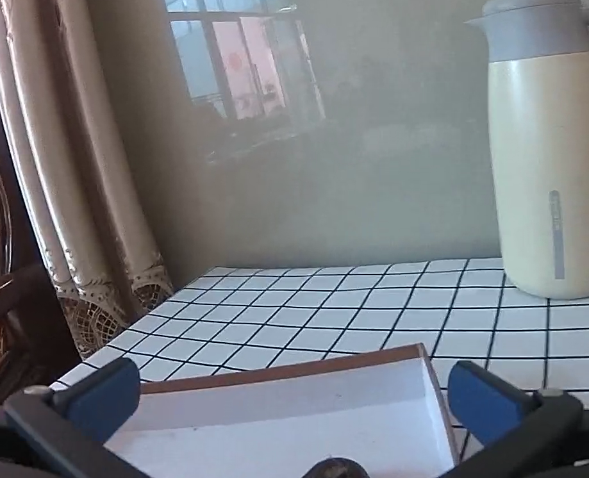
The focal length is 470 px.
Where along the depth axis is the surface at column 200, row 46, counting from the camera? Say it as you would aloud.
six hundred sixteen millimetres
I need the actual distance from the surface at column 324, row 157 to the surface at column 564, row 29, not the on-screen one. Say it as you would aloud.
three hundred thirty-two millimetres
So is the surface at column 34, row 300 further from the camera than 2000 millimetres, would you say? Return a boolean.
false
How far is the surface at column 564, row 29 from me, looking through this camera? Say it as you would aloud.
three hundred twenty millimetres
The surface at column 56, row 276 is how far from the camera? Say it as you would aloud.
six hundred ninety-nine millimetres
Estimate, in the real 3D scene, the distance from the surface at column 539, row 436 to the surface at column 202, row 238. Say it as you would aloud.
six hundred eighty-six millimetres
What distance separates the surface at column 202, row 238 from the camera? Say it as you would aloud.
seven hundred twenty-nine millimetres
Could you check if the surface at column 539, row 436 is closer to the camera than 100 millimetres? Return a boolean.
true
